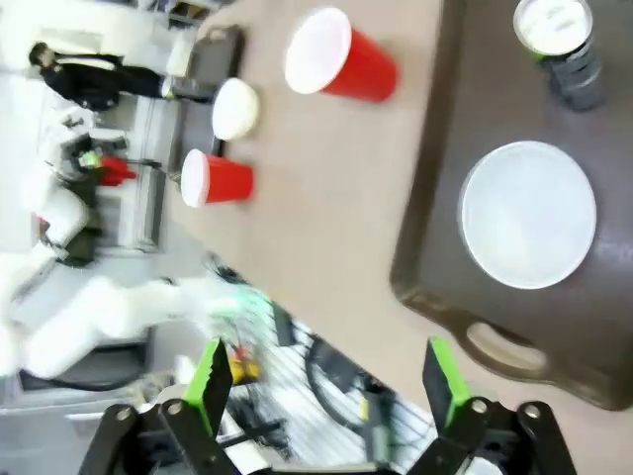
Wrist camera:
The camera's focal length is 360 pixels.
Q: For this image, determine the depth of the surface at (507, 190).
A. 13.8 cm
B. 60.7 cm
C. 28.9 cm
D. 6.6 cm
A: C. 28.9 cm
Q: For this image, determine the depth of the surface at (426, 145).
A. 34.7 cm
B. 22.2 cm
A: A. 34.7 cm
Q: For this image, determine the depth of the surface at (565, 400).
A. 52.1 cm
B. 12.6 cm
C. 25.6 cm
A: C. 25.6 cm
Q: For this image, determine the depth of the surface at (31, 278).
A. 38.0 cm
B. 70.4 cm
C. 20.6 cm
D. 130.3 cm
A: B. 70.4 cm
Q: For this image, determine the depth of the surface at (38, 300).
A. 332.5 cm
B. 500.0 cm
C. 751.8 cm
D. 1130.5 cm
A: A. 332.5 cm
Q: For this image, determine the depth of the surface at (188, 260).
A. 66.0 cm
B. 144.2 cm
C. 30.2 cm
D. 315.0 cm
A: D. 315.0 cm
